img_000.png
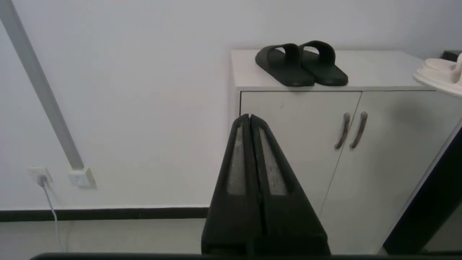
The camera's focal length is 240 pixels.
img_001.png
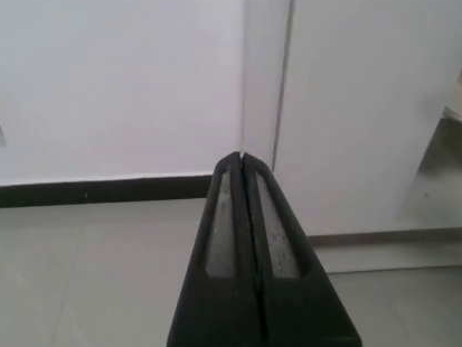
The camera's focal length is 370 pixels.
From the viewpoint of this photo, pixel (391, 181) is 25.7in away.
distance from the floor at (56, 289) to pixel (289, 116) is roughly 24.0in
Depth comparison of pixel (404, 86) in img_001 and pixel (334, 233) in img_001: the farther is pixel (334, 233) in img_001.
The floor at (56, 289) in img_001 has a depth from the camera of 29.8in.
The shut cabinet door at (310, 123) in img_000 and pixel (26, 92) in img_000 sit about 34.2in from each other.
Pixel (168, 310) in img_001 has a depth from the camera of 28.1in.
